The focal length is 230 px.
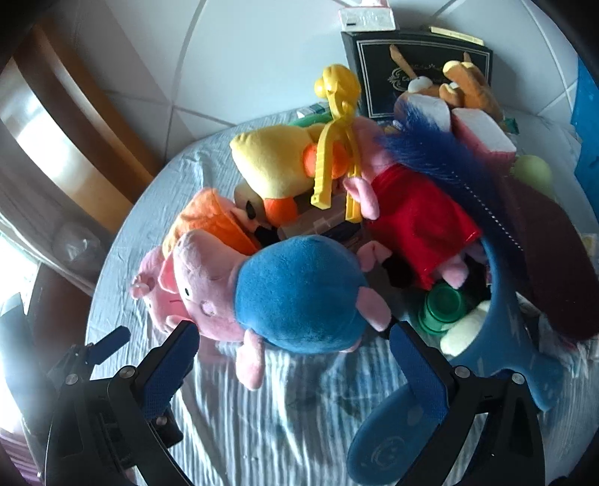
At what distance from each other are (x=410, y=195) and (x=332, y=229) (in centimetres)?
7.7

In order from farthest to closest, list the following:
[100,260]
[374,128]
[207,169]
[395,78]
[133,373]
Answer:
[100,260], [207,169], [395,78], [374,128], [133,373]

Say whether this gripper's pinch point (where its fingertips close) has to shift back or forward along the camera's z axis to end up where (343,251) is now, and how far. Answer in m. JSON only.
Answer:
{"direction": "forward", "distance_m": 0.029}

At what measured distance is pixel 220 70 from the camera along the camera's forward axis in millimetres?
370

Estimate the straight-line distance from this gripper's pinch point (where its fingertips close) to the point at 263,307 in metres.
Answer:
0.034

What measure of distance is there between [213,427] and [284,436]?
0.083 m

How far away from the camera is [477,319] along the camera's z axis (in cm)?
12.8

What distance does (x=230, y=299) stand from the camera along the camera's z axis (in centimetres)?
17.7

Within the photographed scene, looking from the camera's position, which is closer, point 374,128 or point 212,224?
point 374,128

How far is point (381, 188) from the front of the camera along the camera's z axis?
169 mm

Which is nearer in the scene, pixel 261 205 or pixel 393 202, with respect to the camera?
pixel 393 202

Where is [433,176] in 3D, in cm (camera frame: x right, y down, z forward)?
(10.5, -5.8, 14.7)

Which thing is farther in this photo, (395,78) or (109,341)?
(395,78)

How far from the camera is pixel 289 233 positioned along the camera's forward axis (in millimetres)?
217

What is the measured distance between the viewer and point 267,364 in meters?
0.212

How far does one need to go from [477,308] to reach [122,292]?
0.498 m

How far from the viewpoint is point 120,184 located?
20.08 inches

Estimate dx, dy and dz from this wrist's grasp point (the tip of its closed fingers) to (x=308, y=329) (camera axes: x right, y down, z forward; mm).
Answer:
(7, 14, 15)

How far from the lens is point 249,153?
18.5 centimetres

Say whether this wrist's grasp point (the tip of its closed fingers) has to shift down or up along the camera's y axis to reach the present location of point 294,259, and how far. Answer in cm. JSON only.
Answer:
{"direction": "up", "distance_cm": 3.2}

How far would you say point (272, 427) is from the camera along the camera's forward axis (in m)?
0.177

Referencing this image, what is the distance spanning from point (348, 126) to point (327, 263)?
0.126 m

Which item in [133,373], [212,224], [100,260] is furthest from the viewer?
[100,260]

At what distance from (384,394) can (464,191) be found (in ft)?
0.589

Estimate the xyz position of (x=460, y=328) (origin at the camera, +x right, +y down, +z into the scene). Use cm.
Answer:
(12.6, 5.9, 13.8)

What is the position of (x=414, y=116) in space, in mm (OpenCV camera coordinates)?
(96, -110, 146)

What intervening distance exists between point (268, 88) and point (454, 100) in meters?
0.393
